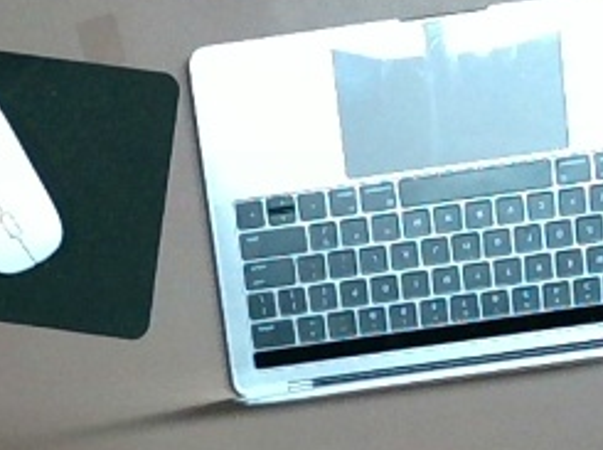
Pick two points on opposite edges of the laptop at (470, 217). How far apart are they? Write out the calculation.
Physical span ≈ 21.4 cm
Opposite edges: (442, 14), (492, 370)
Apparent span = √((492 − 442)² + (370 − 14)²) = 359 px
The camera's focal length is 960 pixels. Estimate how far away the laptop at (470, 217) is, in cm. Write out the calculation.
Distance = focal length × physical span / apparent span = 960 × 21.4 / 359 = 57.2 cm
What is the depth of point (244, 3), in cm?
56.2
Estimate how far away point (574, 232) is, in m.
0.572
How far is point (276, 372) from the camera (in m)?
0.589
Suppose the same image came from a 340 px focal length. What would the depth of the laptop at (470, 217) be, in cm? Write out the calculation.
Distance = focal length × physical span / apparent span = 340 × 21.4 / 359 = 20.3 cm
